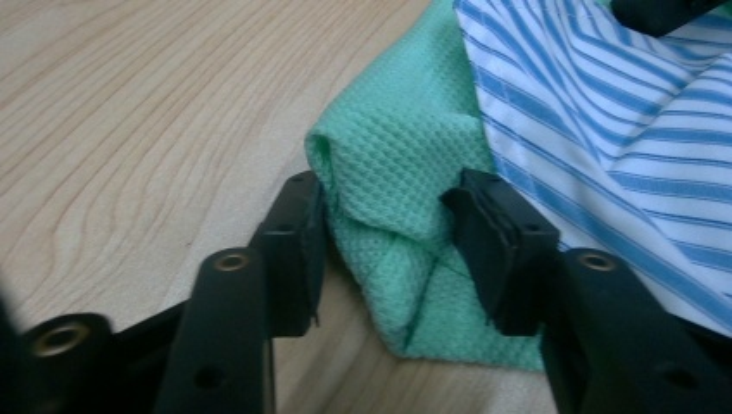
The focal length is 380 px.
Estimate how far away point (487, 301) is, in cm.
7.9
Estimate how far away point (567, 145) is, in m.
0.096
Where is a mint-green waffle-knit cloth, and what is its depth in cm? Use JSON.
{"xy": [394, 140], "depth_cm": 8.8}
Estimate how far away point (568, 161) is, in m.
0.095
